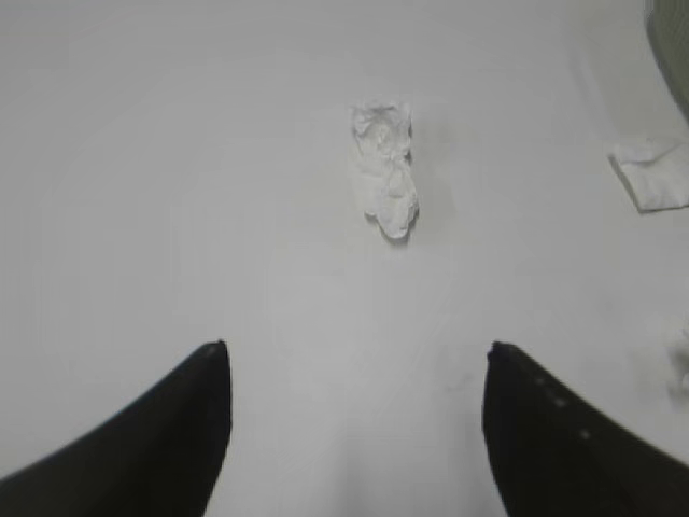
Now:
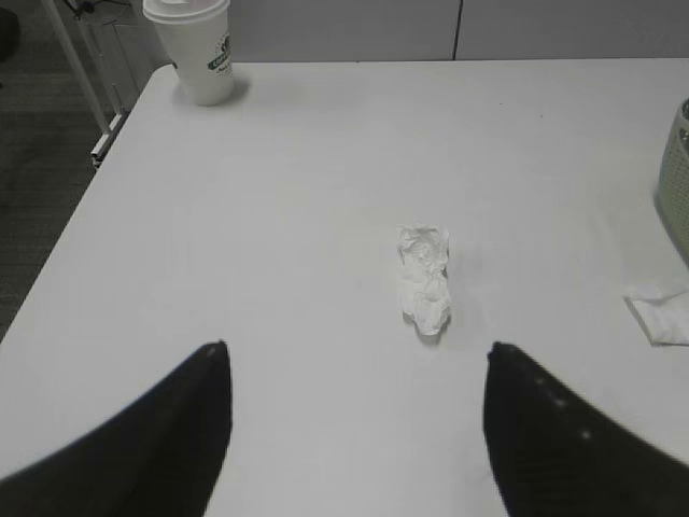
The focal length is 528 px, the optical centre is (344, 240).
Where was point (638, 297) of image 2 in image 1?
[626, 160]
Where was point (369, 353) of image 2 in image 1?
[331, 265]
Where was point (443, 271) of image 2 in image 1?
[406, 157]
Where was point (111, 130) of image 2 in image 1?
out of view
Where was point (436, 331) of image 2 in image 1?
[404, 232]
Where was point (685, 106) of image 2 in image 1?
out of view
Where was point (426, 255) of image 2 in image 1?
[385, 140]
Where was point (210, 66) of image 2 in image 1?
out of view
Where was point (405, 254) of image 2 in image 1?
[360, 140]
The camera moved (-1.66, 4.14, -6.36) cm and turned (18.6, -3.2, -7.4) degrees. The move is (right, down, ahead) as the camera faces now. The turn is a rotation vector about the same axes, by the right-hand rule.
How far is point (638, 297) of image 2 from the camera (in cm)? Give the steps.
Match in image 1: (626, 160)
Lens distortion: small
With the camera's turn undone = (626, 160) rotated by (-18.6, 3.2, 7.4) degrees = (667, 374)
Shift in y = 374 − 297 = 77 px
Pixels from centre = 374 − 240 = 134 px
Depth = (focal length × move down − pixels from centre × move ahead) ÷ shift = (528 × 4.14 − 134 × (-6.36)) ÷ 77 = (2185.92 − (-852.24)) ÷ 77 = 3038.16 ÷ 77 = 39.5 cm
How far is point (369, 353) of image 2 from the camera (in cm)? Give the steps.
Match in image 1: (331, 265)
Lens distortion: small
With the camera's turn undone = (331, 265) rotated by (-18.6, 3.2, 7.4) degrees = (346, 445)
Shift in y = 445 − 353 = 92 px
Pixels from centre = 445 − 240 = 205 px
Depth = (focal length × move down − pixels from centre × move ahead) ÷ shift = (528 × 4.14 − 205 × (-6.36)) ÷ 92 = (2185.92 − (-1303.8)) ÷ 92 = 3489.72 ÷ 92 = 37.9 cm
